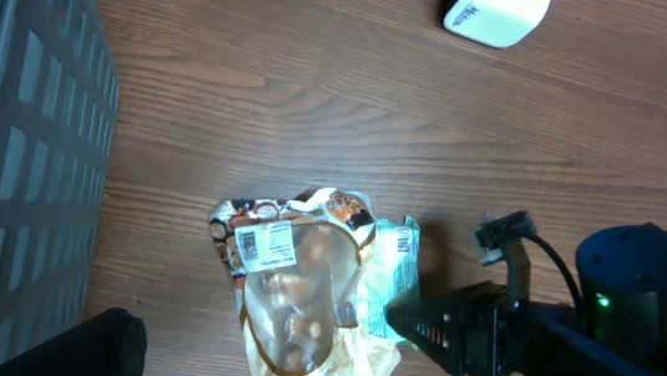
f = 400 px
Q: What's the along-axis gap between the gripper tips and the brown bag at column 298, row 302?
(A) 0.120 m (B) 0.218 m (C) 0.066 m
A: (B)
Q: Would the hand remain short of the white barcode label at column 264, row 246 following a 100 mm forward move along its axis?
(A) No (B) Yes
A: (B)
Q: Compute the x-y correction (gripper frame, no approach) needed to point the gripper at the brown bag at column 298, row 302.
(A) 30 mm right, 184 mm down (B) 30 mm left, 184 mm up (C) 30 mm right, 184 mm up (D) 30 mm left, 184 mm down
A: (D)
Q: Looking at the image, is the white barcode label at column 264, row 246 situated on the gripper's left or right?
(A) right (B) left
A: (B)
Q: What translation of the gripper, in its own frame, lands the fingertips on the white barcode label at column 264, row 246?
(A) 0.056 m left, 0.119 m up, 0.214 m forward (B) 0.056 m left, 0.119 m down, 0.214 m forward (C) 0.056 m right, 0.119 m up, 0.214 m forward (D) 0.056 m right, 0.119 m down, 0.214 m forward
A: (B)
